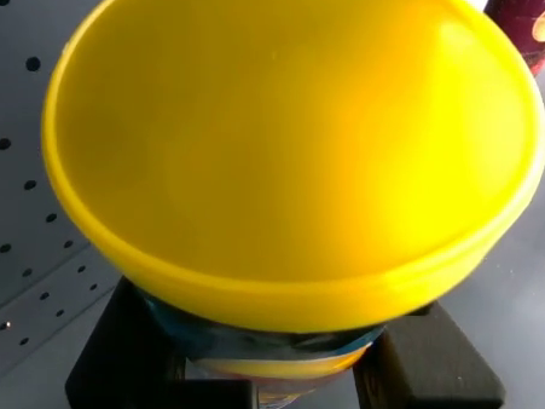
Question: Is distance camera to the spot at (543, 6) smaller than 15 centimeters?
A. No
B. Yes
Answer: A

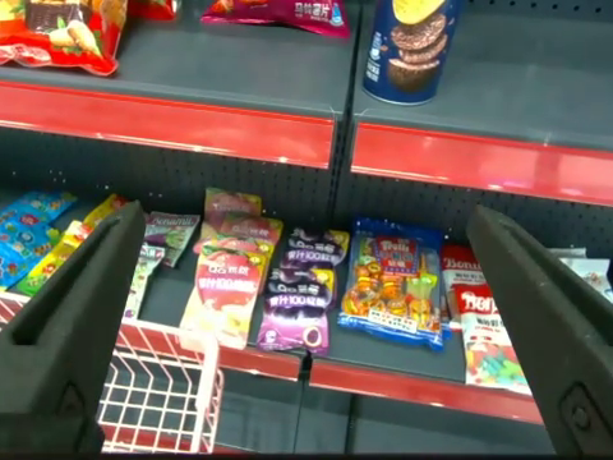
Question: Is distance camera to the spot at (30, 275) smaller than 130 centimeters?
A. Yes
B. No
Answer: A

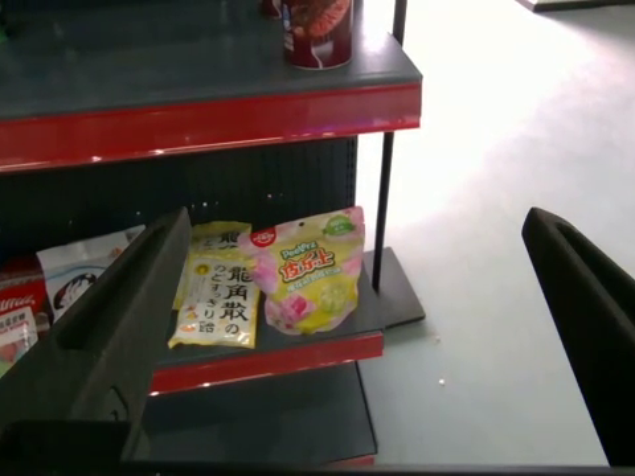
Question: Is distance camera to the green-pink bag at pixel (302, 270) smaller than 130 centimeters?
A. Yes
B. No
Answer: A

